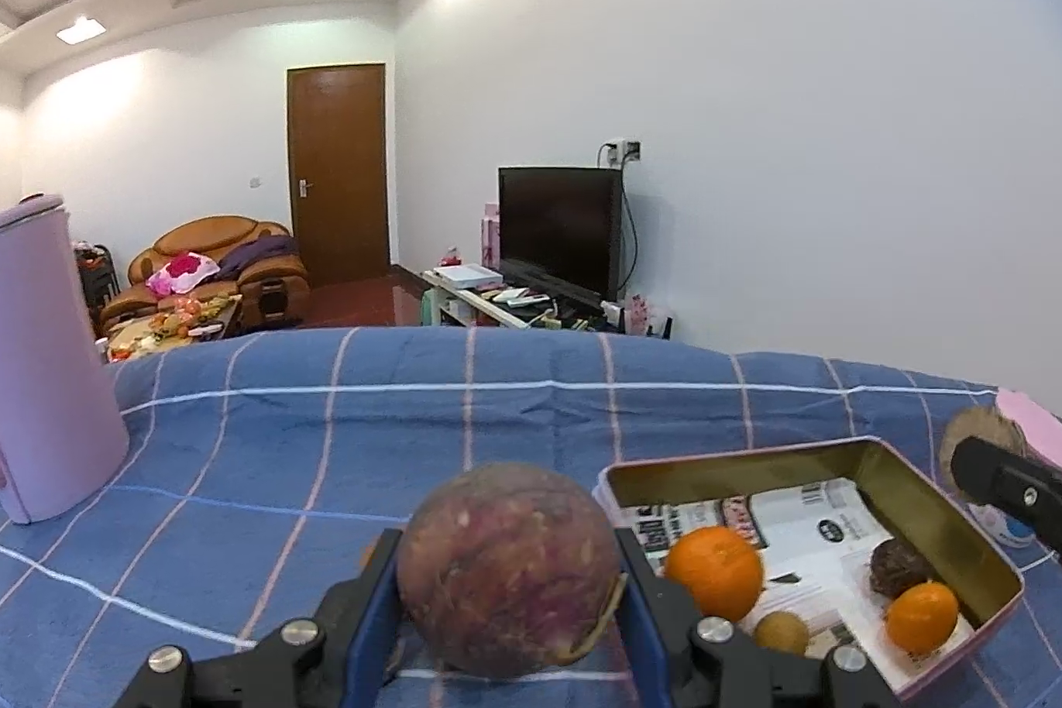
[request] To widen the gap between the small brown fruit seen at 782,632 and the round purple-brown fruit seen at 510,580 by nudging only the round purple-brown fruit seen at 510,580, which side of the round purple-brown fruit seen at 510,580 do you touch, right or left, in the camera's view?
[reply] right
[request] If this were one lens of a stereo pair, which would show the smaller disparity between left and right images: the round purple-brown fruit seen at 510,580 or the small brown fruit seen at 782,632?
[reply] the small brown fruit
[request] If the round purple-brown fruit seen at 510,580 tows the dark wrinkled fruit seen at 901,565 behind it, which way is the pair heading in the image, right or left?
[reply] left
